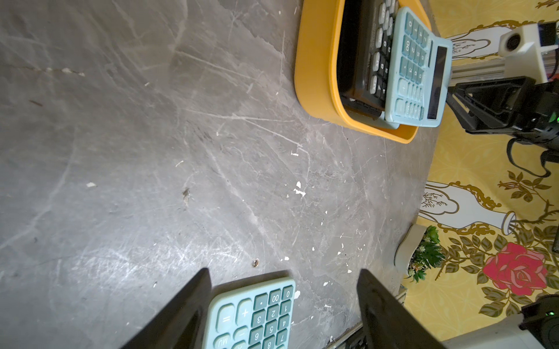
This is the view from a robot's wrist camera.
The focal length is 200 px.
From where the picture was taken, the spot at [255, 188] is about 0.213 m away.
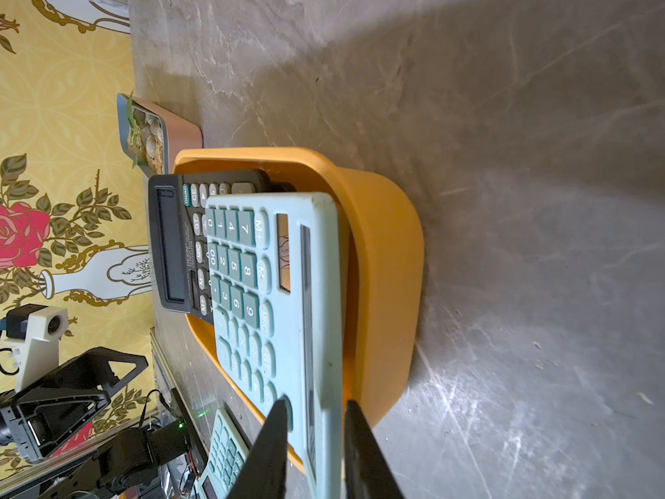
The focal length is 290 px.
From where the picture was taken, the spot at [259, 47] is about 0.260 m away.
